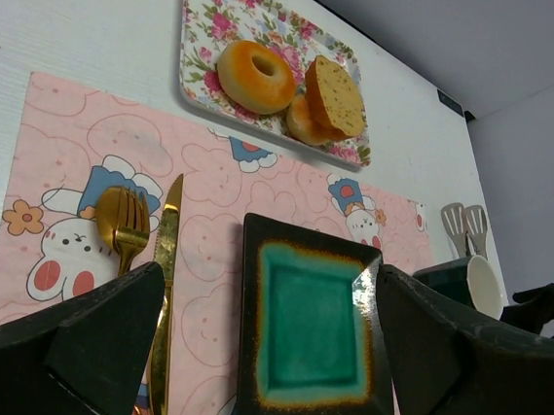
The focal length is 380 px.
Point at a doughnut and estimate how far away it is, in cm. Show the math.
Pixel: (255, 77)
Edges: (221, 54), (290, 100)
Span in the image = √((290 - 221)² + (100 - 54)²) = 83 px
Physical span ≈ 9.2 cm
Depth = focal length · physical span / span in the image = 380 · 9.2 / 83 = 42.1 cm
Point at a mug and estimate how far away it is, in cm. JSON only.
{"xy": [465, 279], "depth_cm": 44.4}
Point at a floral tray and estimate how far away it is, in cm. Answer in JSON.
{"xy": [218, 18], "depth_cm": 45.6}
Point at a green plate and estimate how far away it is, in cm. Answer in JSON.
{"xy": [313, 366], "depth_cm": 39.4}
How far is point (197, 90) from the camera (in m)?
0.407
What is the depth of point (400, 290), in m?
0.117
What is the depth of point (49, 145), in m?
0.301
